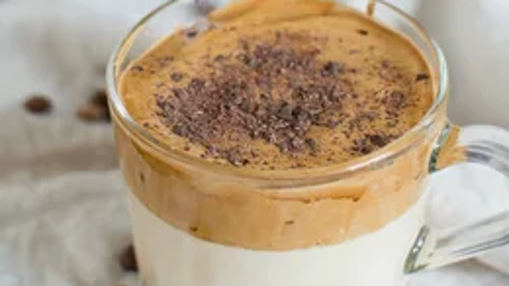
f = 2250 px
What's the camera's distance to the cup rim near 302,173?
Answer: 0.585 meters.
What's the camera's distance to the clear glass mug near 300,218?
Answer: 0.592 meters.
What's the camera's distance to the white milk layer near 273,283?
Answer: 0.605 meters.
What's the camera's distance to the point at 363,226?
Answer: 0.601 meters.
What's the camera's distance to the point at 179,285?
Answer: 0.619 meters.
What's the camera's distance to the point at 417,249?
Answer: 0.633 meters.
